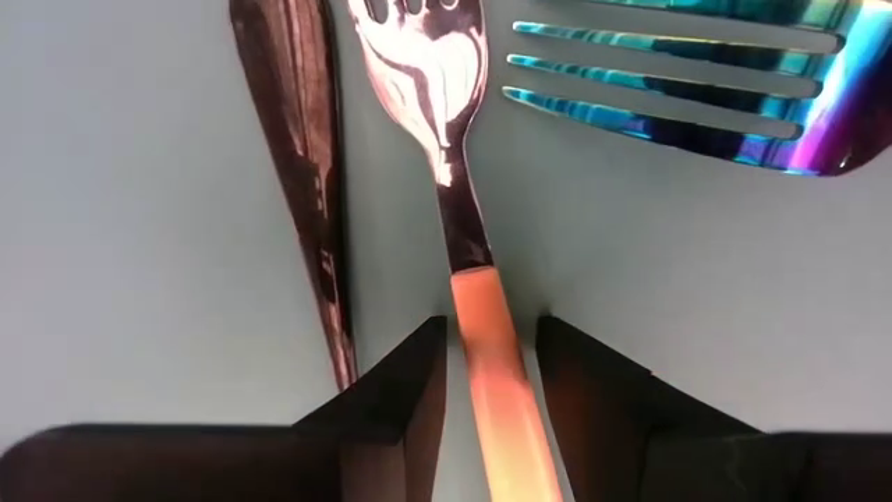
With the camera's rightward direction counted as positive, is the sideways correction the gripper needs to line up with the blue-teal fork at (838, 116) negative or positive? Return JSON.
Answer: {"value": "positive"}
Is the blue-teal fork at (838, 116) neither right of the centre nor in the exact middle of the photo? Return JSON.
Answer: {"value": "no"}
